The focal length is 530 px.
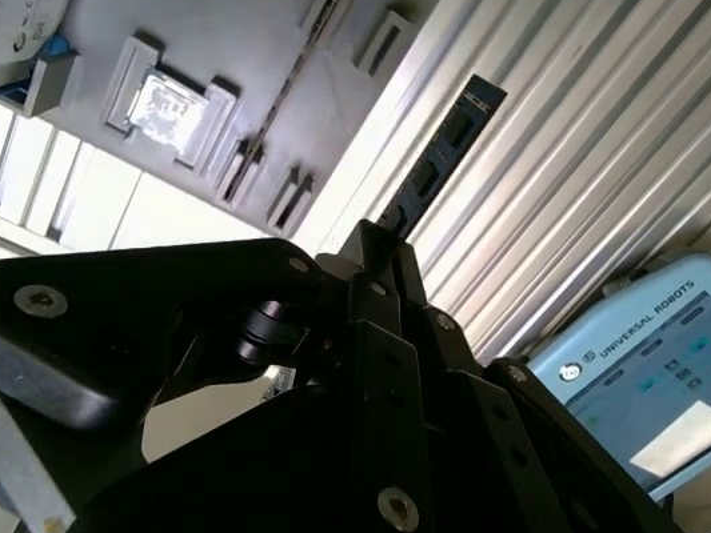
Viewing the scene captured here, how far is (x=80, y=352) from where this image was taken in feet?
0.22

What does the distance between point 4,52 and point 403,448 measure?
268mm

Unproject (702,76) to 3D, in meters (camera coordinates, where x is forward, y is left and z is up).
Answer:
(0.332, -0.217, 0.119)

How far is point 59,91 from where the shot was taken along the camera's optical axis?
0.29 meters

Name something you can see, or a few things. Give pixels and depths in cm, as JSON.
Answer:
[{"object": "ram", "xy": [443, 160], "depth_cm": 14.3}]

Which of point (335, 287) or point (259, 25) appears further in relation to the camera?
point (259, 25)

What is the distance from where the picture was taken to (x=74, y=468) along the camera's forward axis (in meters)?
0.06

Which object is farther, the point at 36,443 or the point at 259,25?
the point at 259,25

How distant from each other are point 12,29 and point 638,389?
46.6cm

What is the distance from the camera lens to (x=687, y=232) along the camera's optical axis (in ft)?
1.26

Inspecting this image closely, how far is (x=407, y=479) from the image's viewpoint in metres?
0.07

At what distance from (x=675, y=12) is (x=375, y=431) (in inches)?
13.76

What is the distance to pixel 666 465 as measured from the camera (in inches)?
18.16

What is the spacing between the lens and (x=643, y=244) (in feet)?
1.27

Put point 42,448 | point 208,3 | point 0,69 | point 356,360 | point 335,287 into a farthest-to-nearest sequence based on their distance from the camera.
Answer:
point 208,3, point 0,69, point 335,287, point 356,360, point 42,448

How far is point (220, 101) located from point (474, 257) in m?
0.20

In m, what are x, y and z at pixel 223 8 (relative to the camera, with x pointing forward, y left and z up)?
(0.290, 0.072, 0.141)

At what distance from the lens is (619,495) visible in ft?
0.29
